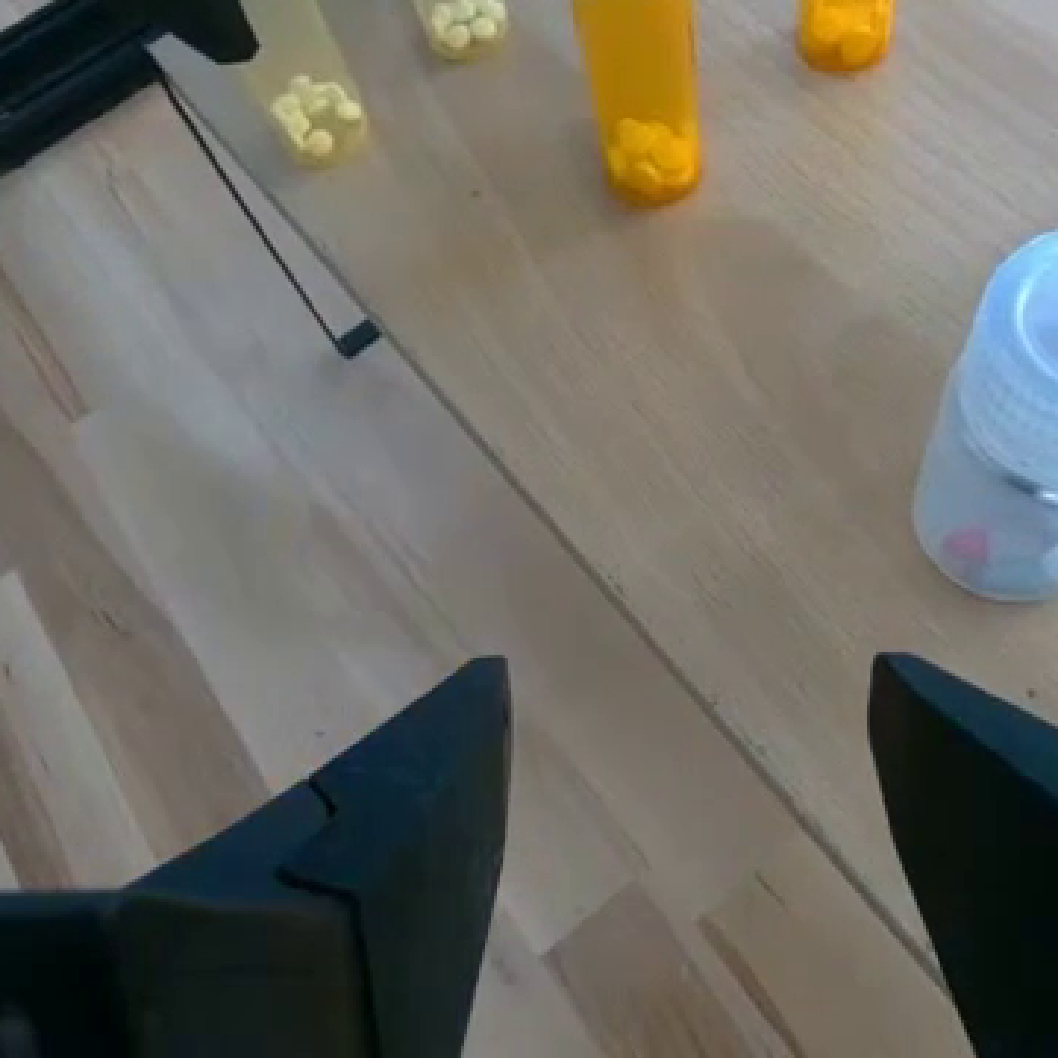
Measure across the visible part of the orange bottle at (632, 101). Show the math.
Actual size: about 2.2 cm
Endpoints: (590, 104), (696, 98)
Size in the image = sqrt((696 - 590)^2 + (104 - 98)^2) = 106 px
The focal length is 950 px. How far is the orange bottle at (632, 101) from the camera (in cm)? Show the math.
Distance from the camera = focal length * actual size / size in the image = 950 * 2.2 / 106 = 19.7 cm
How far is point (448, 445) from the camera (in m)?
0.38
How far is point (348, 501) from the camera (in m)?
0.37
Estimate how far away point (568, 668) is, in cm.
33.2
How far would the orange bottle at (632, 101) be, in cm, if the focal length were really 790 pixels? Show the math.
Distance from the camera = focal length * actual size / size in the image = 790 * 2.2 / 106 = 16.4 cm
